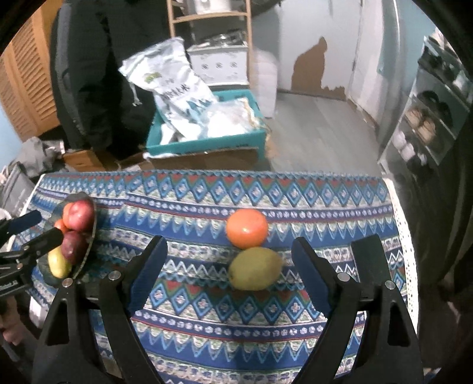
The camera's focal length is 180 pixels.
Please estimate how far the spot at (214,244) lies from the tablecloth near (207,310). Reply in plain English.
It's about 113 millimeters.
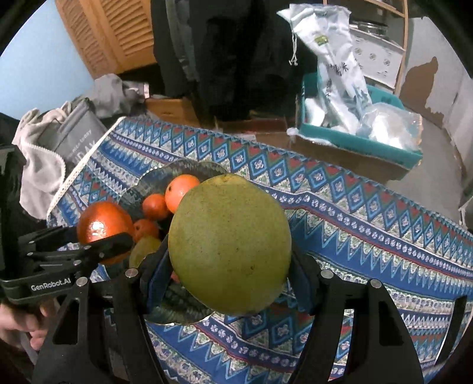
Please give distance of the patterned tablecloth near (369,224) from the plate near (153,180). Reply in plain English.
~366 millimeters
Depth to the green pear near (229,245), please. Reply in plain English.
I'd estimate 80 millimeters.
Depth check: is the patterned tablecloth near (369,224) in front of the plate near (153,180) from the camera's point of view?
yes
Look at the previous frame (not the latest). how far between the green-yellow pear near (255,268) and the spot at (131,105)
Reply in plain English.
Approximately 659 millimeters.
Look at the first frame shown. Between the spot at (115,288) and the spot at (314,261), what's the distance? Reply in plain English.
approx 95 millimeters
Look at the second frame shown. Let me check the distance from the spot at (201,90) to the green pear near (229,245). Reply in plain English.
It comes to 509 millimeters.
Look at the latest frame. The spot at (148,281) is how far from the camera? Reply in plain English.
About 69 millimeters from the camera.
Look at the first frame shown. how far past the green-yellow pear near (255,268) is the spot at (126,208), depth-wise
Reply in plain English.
Close to 104 millimeters.
